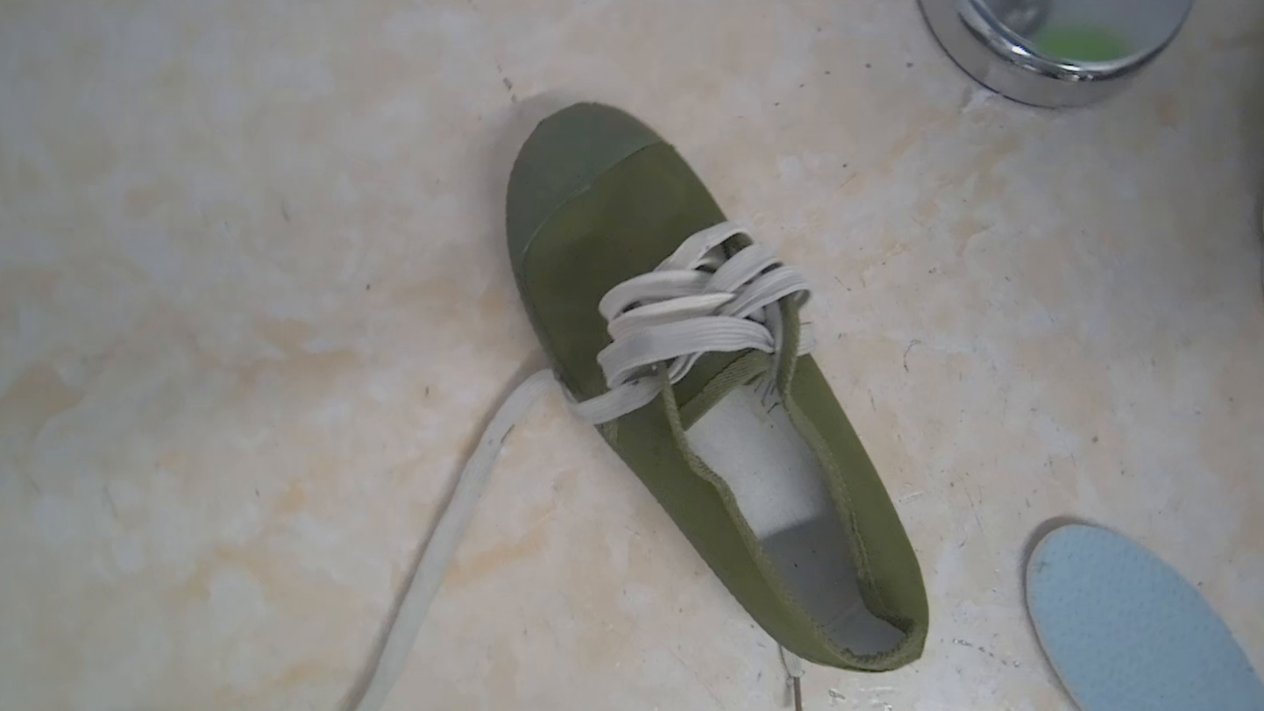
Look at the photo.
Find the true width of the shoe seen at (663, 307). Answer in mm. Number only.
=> 83
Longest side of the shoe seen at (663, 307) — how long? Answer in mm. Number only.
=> 245
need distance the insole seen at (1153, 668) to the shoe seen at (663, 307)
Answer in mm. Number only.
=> 293
